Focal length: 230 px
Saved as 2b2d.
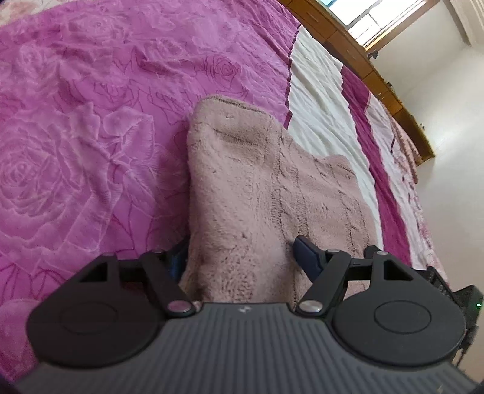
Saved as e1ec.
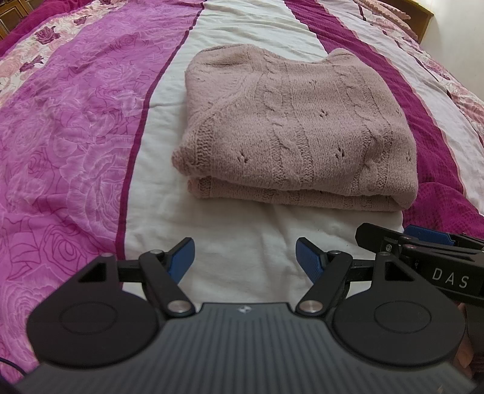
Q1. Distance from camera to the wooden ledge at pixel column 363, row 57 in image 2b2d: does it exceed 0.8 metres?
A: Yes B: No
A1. A

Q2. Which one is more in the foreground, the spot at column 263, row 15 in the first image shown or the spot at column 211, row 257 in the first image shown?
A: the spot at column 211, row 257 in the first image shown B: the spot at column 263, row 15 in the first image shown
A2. A

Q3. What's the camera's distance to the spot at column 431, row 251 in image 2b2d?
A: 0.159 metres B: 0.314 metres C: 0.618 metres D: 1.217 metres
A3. C

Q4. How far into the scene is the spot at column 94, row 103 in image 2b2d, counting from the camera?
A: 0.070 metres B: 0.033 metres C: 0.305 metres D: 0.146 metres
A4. D

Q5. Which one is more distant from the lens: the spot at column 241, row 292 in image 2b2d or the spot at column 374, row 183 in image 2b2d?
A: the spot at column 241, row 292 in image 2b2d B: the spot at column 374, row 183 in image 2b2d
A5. B

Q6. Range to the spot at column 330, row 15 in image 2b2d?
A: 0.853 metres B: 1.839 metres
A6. B

